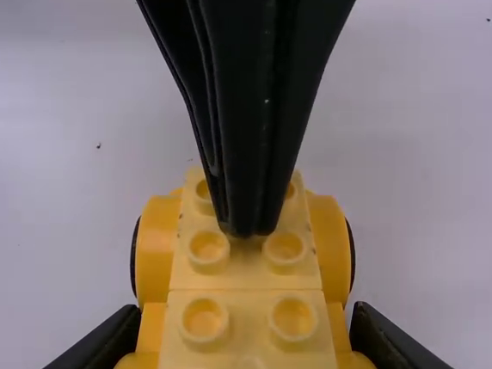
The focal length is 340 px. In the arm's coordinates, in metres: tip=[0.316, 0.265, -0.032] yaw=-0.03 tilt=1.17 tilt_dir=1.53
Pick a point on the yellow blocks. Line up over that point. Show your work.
Yellow blocks: at (245, 263)
Where the gripper would land: (245, 322)
Gap right in the image ≈ 0.000 m
Gap up in the image ≈ 0.000 m
Image right, in the arm's axes = (cos(yaw), sin(yaw)) = (cos(-0.03), sin(-0.03)) = (1.000, -0.030)
Image up, in the arm's axes = (-sin(yaw), cos(yaw)) = (0.030, 1.000)
Move = gap right × image right + gap up × image up = 0.000 × (1.000, -0.030) + 0.000 × (0.030, 1.000) = (0.000, 0.000) m
New position = tip + move = (0.316, 0.265) + (0.000, 0.000) = (0.316, 0.265) m
Distance to move = √(0.000² + 0.000²) = 0.000 m
Lined up before the move (within 0.02 m)? 0.000 < 0.02, so yes
